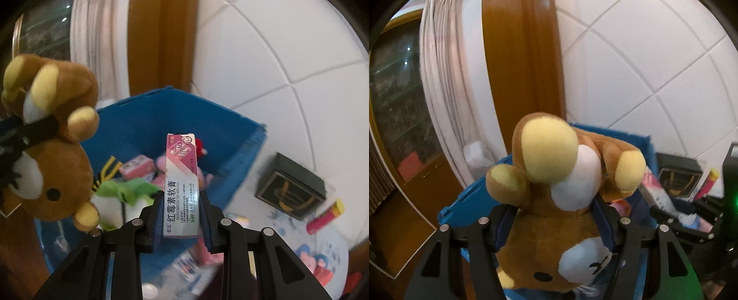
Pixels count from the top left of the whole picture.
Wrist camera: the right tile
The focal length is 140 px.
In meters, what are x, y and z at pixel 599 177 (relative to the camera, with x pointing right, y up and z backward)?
(0.030, -0.014, -0.089)

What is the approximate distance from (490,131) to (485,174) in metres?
0.39

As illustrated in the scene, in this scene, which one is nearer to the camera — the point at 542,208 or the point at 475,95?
the point at 542,208

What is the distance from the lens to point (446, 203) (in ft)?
3.65

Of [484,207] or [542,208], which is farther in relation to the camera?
[484,207]

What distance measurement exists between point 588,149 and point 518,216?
68 mm

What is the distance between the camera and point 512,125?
0.79 m

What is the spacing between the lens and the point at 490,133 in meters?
1.22

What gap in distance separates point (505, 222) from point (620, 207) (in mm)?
354

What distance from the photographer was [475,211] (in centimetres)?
30.2

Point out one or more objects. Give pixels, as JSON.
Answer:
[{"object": "brown plush bear", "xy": [554, 175]}]

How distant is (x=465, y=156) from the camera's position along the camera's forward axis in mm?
1074

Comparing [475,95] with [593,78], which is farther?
[475,95]

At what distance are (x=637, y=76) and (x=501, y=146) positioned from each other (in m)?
1.17

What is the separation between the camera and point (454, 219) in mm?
248

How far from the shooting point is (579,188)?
0.277 feet

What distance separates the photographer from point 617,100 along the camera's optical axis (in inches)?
22.80

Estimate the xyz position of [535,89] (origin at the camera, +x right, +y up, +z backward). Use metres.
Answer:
(-0.082, 0.313, -0.614)
